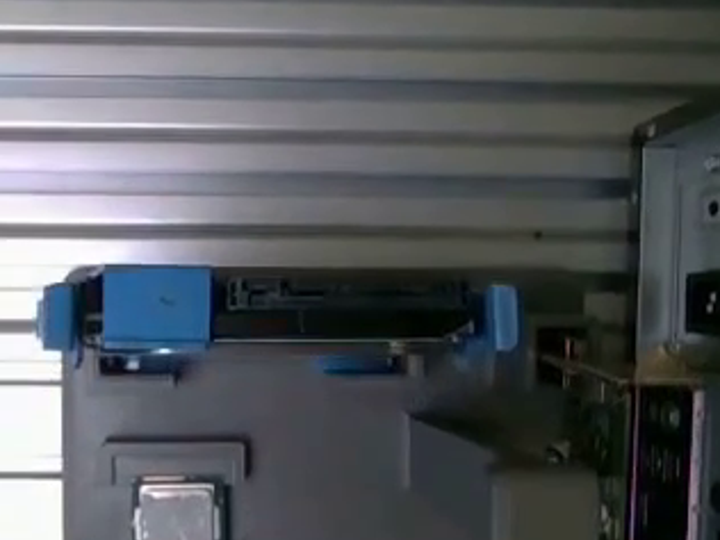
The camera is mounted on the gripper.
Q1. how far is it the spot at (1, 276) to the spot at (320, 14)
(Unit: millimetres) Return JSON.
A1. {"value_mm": 171}

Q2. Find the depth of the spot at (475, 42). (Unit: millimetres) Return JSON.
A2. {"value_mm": 397}

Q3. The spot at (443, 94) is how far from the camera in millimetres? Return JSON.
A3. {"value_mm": 393}

